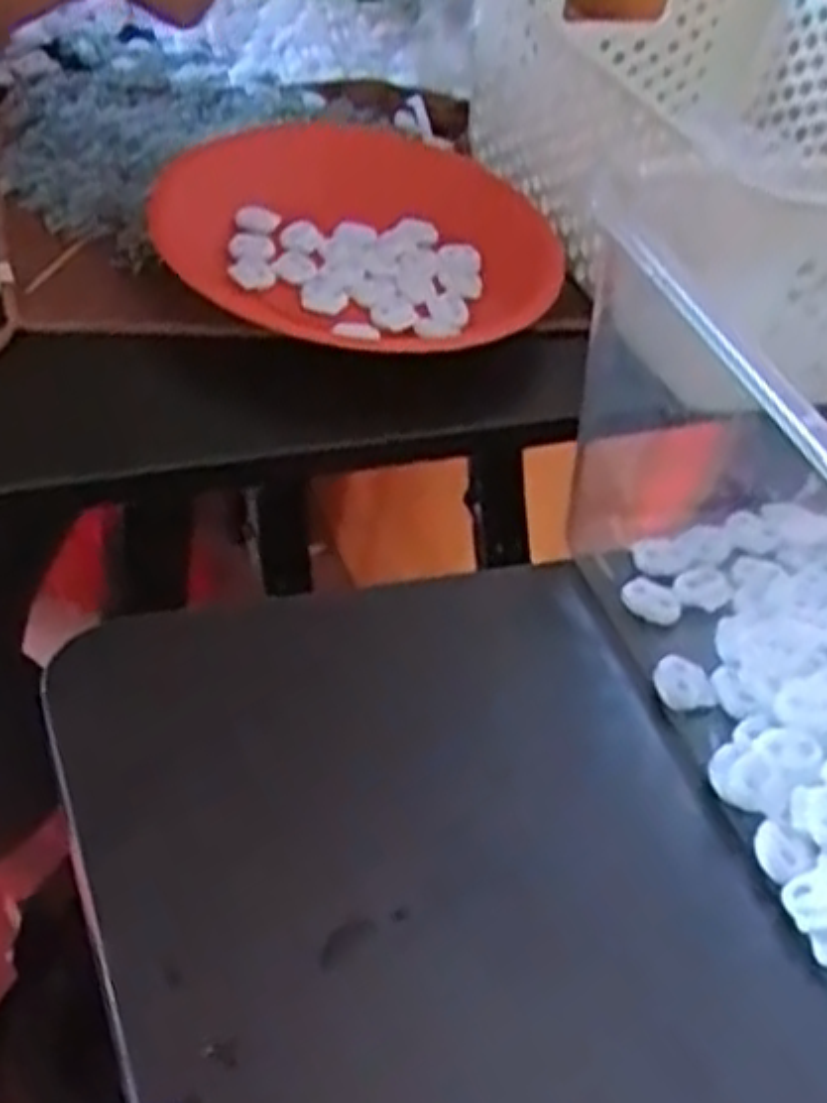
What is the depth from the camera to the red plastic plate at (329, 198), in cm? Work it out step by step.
Edge pixels: (147, 211), (565, 263)
Actual span across the line of sight ≈ 22.1 cm
Span in the image = √((565 - 147)² + (263 - 211)²) = 421 px
Focal length ≈ 1290 px
Distance from the camera = focal length · actual span / span in the image = 1290 · 22.1 / 421 = 67.7 cm
